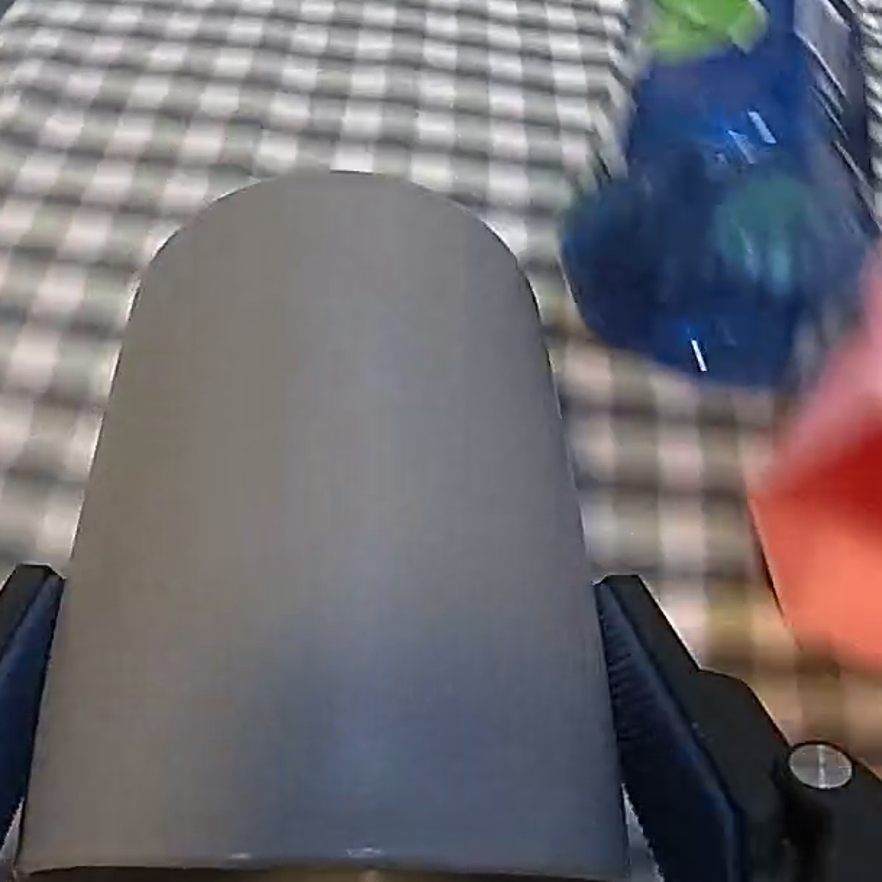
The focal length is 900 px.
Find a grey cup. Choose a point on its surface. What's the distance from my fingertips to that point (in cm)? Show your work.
Where the fingertips would meet: pixel (338, 593), depth ≈ 12.9 cm
Grey cup: pixel (326, 713), depth ≈ 7.5 cm
Forward = object depth - fingertip depth = 7.5 - 12.9 = -5.4 cm
Right of the fingertips ≈ -0.1 cm
Down from the fingertips ≈ -0.4 cm
Total distance = √(forward² + right² + down²) = √((-5.4)² + (-0.1)² + (-0.4)²) = 5.4 cm
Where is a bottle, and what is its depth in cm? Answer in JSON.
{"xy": [729, 242], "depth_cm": 14.0}
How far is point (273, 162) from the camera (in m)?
0.228
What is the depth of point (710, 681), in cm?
8.6
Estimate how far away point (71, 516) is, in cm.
16.5
